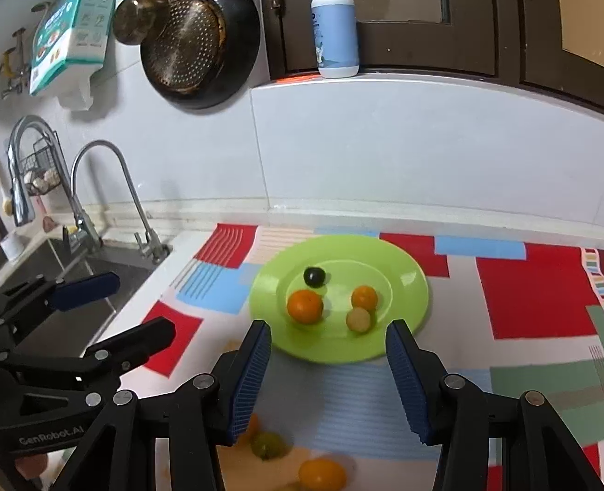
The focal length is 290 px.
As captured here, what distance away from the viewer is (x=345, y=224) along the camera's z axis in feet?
1.455

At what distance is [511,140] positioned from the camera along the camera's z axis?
296 millimetres

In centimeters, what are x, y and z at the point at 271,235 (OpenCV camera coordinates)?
(-5.0, -1.6, 46.7)

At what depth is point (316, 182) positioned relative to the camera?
1.429 ft

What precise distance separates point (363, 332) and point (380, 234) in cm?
18.0

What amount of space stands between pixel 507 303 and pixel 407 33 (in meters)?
0.405

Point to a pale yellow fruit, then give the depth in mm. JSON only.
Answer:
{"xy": [359, 319], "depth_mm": 288}

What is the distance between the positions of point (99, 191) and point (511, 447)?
84.9cm

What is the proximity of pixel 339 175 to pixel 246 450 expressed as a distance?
0.373 meters

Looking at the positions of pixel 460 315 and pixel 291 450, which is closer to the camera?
pixel 291 450

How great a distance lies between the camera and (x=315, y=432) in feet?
0.713

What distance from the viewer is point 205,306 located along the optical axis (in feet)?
1.212

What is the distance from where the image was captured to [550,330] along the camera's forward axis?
0.240 m

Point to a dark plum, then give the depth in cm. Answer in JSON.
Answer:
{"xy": [314, 276], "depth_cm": 35.7}

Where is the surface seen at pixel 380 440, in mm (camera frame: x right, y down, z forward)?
(64, 170, 200)

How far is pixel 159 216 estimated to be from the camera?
56.8 cm

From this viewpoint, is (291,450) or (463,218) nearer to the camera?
(291,450)

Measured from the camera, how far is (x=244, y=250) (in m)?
0.462

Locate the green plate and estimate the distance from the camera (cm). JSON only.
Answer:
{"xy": [401, 301], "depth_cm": 31.6}

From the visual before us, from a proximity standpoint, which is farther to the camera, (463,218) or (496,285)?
(463,218)
